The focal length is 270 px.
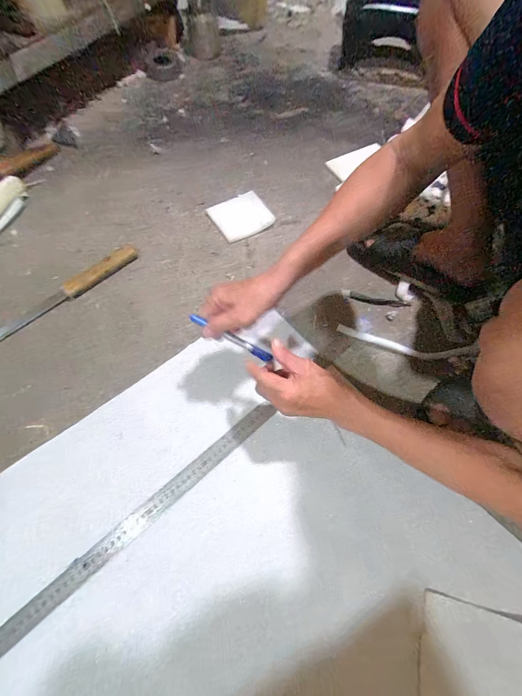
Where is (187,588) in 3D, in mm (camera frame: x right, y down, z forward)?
(-100, 329, 374)

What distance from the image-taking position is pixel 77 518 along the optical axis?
0.407 meters

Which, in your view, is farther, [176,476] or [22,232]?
[22,232]

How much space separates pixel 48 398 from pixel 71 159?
62.9 cm

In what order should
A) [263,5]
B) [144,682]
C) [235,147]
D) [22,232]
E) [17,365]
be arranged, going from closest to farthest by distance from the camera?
1. [144,682]
2. [17,365]
3. [22,232]
4. [235,147]
5. [263,5]

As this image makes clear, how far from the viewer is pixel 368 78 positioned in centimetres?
92.4

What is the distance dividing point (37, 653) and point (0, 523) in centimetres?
17.2

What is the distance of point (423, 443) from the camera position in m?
0.317

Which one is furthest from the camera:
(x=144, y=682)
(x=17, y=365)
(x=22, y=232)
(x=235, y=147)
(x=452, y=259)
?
(x=235, y=147)

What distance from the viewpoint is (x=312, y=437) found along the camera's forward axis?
0.455 meters

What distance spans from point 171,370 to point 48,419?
8.52 inches

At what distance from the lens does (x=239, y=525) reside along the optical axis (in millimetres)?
406

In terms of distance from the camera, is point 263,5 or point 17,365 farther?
point 263,5

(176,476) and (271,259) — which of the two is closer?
(176,476)

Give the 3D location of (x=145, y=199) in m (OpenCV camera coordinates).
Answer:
(-0.280, -0.361, 0.668)

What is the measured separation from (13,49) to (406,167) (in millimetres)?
873

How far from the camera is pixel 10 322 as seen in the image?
52.7 centimetres

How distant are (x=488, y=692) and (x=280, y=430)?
1.320 feet

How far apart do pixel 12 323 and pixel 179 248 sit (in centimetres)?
35.5

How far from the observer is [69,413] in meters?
0.468

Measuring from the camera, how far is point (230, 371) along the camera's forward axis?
491mm

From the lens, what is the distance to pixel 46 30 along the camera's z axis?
664 millimetres

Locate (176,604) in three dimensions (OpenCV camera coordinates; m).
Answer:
(-0.113, 0.345, 0.368)
